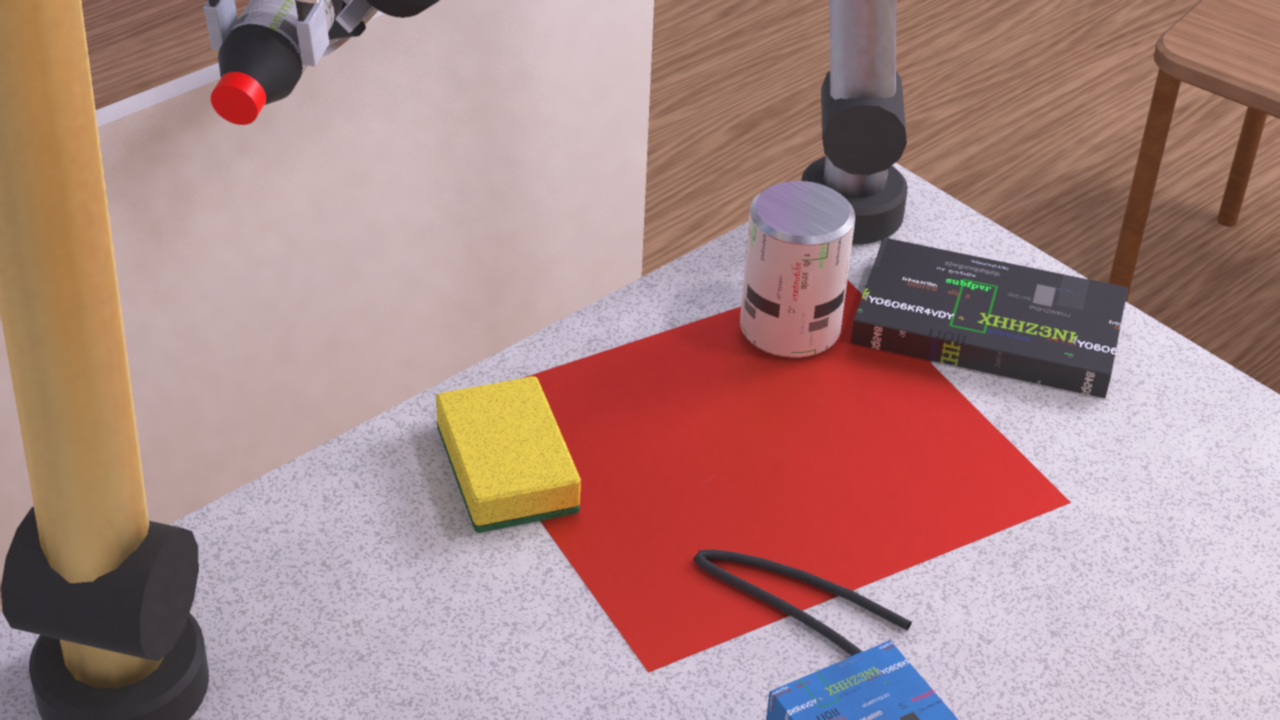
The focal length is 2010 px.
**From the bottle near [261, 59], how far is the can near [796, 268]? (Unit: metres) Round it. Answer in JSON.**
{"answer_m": 0.4}

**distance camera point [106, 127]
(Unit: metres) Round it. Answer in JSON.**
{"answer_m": 1.5}

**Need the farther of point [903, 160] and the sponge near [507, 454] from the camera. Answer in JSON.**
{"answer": "point [903, 160]"}

